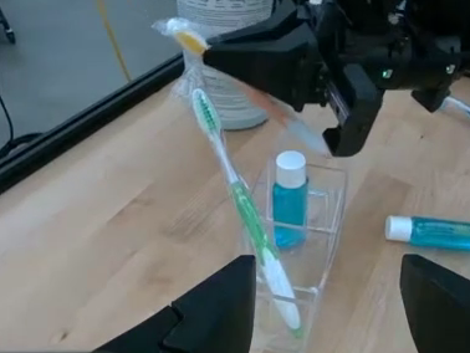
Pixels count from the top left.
Question: Is the green-handled wrapped toothbrush at (243, 206) on the gripper's line, within 32 millimeters?
A: No B: Yes
Answer: A

Question: How much does the wrist need to advance for the fingertips to be even with the green-handled wrapped toothbrush at (243, 206)?
A: 150 millimeters B: 373 millimeters C: 95 millimeters D: 237 millimeters
Answer: A

